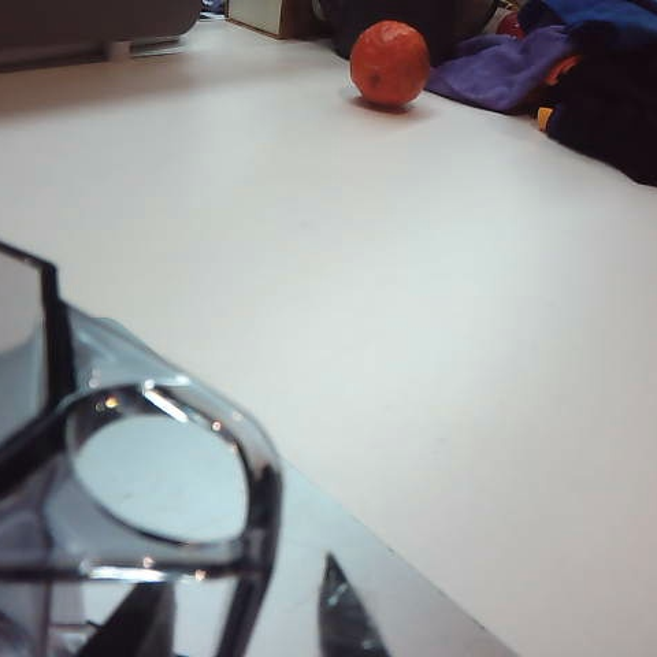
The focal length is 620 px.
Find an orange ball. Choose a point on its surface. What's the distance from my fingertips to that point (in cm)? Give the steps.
Where the fingertips would meet: pixel (249, 579), depth ≈ 9.5 cm
Orange ball: pixel (389, 62), depth ≈ 57.9 cm
Forward = object depth − fingertip depth = 57.9 − 9.5 = 48.4 cm
Right of the fingertips ≈ 8.3 cm
Down from the fingertips ≈ -28.7 cm
Total distance = √(forward² + right² + down²) = √(48.4² + 8.3² + (-28.7)²) = 56.9 cm
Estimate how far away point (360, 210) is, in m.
0.422
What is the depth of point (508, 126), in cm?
62.8
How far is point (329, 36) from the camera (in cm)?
85.1
